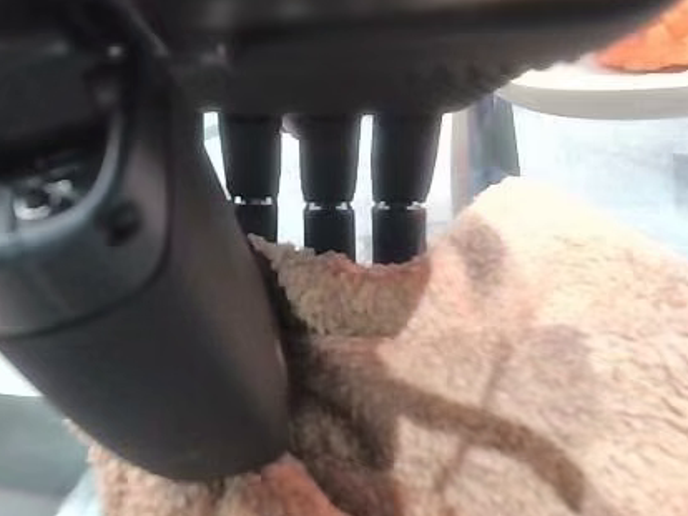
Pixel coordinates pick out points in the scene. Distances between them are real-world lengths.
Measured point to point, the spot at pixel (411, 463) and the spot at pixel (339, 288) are 3.1 centimeters apart.
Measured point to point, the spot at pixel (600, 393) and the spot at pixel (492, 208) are 4.2 centimeters apart.
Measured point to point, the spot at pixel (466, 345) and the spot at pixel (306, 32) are 6.1 centimeters apart.
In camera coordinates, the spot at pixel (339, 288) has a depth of 9.2 centimeters.
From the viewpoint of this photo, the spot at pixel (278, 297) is 9.2 centimeters away.
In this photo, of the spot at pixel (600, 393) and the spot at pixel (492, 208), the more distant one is the spot at pixel (492, 208).
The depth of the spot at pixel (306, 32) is 5.3 centimeters.
